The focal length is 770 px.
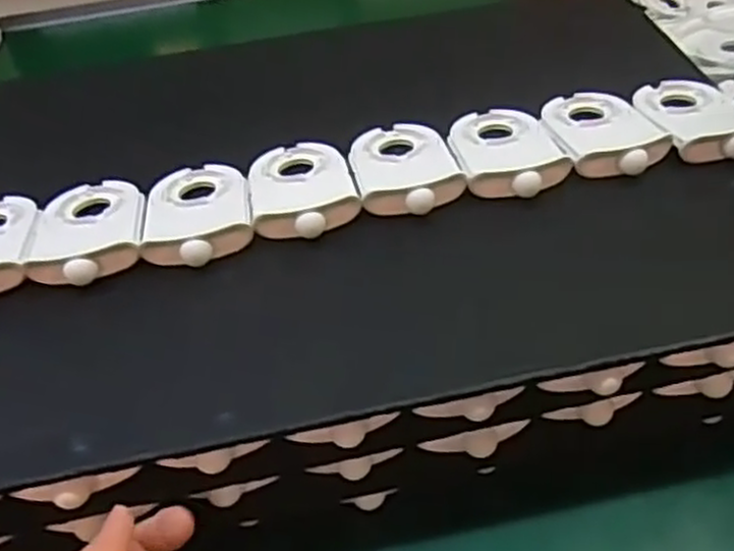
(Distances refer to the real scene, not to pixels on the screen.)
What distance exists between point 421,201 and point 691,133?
0.160 metres

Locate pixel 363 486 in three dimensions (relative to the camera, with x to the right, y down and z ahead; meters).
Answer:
(-0.001, 0.099, 0.370)

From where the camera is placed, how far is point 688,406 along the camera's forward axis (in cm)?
38.5

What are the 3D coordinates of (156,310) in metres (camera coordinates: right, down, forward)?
(-0.107, 0.017, 0.402)

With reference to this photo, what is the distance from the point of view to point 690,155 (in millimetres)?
431

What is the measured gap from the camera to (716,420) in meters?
0.394

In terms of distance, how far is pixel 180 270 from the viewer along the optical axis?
1.376 feet

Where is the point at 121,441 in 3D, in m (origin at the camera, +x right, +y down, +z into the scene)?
(-0.106, 0.071, 0.343)

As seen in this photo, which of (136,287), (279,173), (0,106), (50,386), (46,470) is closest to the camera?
(46,470)

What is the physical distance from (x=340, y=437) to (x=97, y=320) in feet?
0.477

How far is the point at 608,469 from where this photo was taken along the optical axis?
39.0cm

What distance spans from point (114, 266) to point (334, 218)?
11.9 cm

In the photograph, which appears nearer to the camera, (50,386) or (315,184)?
(50,386)

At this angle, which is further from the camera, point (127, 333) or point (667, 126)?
point (667, 126)

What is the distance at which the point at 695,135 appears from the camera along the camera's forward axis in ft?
1.387

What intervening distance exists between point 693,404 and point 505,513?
0.362 feet

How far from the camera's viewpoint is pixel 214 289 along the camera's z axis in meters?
0.408

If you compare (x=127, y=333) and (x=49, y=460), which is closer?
(x=49, y=460)

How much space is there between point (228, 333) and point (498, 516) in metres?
0.162

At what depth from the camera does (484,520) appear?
1.272 ft

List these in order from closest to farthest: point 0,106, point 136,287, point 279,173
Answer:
point 136,287 < point 279,173 < point 0,106

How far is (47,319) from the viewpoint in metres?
0.405
